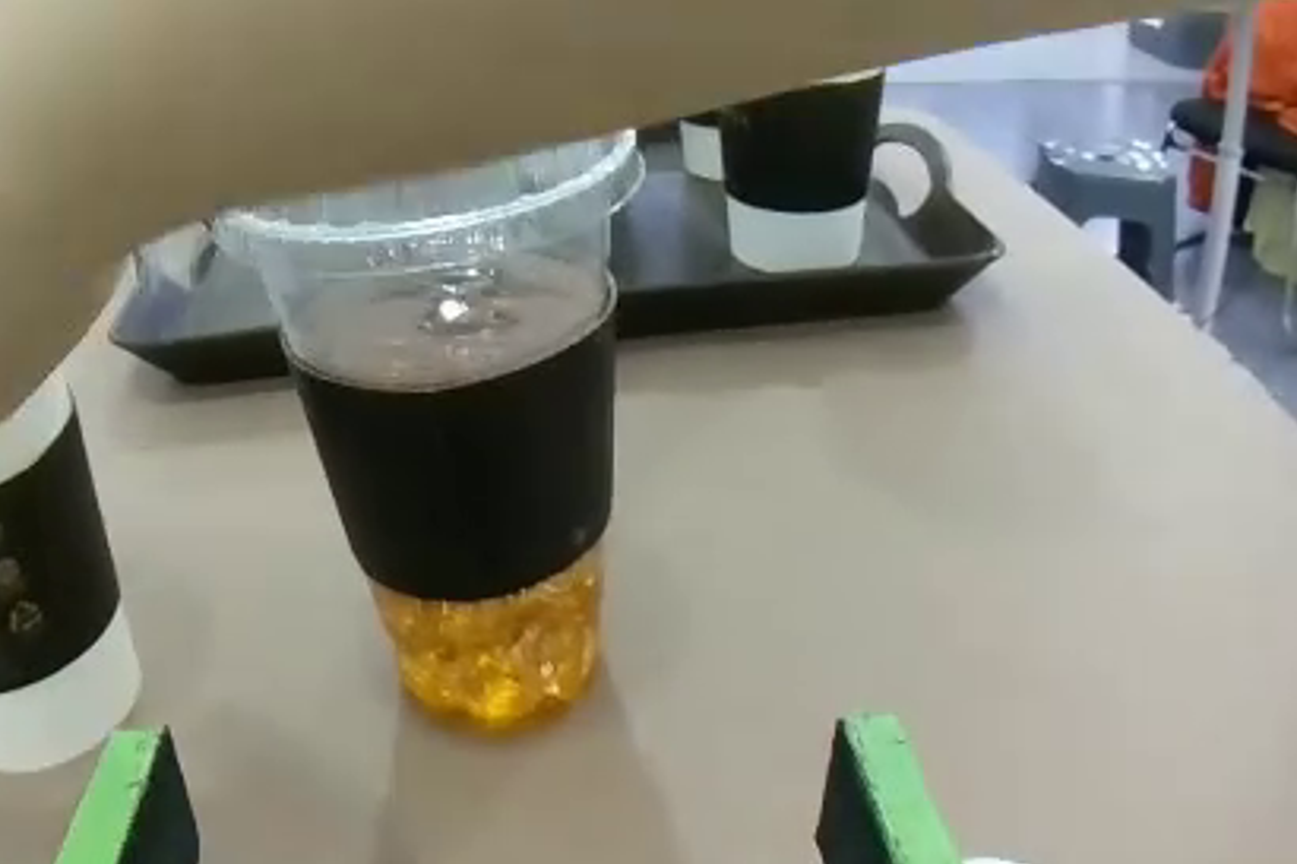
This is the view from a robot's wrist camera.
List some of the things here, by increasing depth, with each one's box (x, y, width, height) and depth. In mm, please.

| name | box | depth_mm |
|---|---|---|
| clear plastic cup | [215, 133, 427, 598] | 218 |
| black and white mug | [721, 70, 165, 202] | 471 |
| black serving tray | [111, 120, 892, 266] | 525 |
| gray stool | [1031, 142, 149, 159] | 1962 |

